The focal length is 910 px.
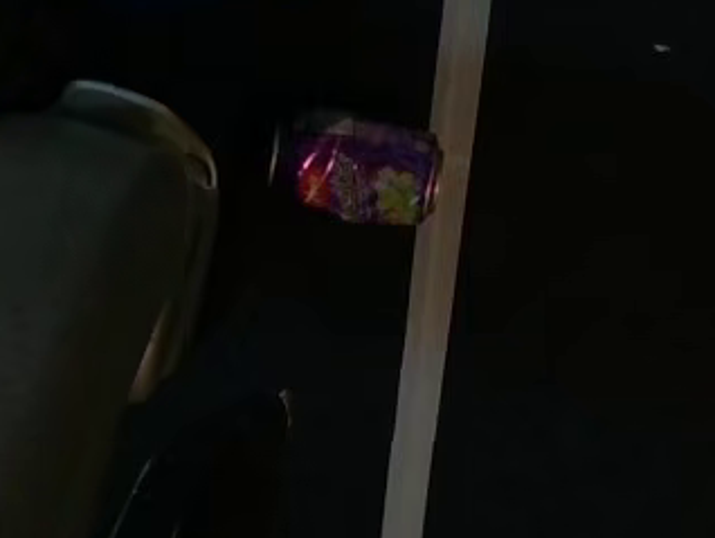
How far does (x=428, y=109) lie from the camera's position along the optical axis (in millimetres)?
529

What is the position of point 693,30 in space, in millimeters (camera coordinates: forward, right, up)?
(519, 200, 142)

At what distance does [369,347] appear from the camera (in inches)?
22.47

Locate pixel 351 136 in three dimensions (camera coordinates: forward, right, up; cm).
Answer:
(49.7, -0.2, 7.2)

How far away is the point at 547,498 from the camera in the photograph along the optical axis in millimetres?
605

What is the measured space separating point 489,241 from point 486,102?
8.5 centimetres

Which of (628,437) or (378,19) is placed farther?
(628,437)

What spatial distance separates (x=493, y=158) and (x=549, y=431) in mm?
185

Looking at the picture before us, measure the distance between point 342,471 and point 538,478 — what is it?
0.425 ft

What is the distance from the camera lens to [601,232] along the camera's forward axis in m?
0.552

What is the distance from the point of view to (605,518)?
61.0cm

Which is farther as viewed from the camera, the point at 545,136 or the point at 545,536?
the point at 545,536

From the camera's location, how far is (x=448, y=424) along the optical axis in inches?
23.15

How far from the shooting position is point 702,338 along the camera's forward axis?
0.573 m

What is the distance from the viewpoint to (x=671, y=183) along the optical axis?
0.544 m

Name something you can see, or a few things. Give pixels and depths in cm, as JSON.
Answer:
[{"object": "pink printed drink can", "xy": [358, 167], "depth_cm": 49.6}, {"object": "pale wooden strip", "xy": [426, 332], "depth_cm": 56.7}]

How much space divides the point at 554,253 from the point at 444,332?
0.276 feet
